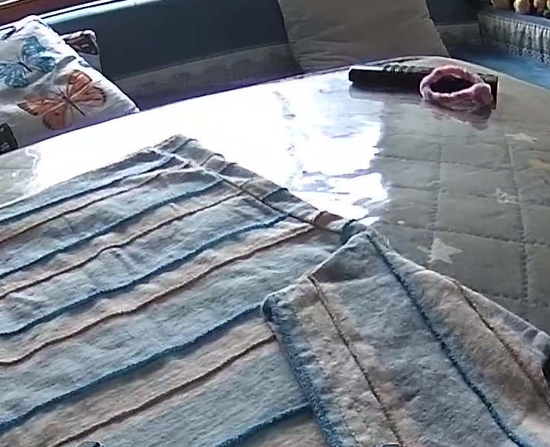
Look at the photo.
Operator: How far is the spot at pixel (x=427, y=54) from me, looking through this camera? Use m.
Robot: 2.00
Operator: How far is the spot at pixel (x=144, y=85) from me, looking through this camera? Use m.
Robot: 1.81
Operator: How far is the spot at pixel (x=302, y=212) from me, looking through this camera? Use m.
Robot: 0.32
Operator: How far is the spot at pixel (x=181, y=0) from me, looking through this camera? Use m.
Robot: 1.79
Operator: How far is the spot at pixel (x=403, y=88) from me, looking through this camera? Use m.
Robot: 0.58
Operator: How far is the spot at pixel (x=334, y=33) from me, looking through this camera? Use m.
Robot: 1.93
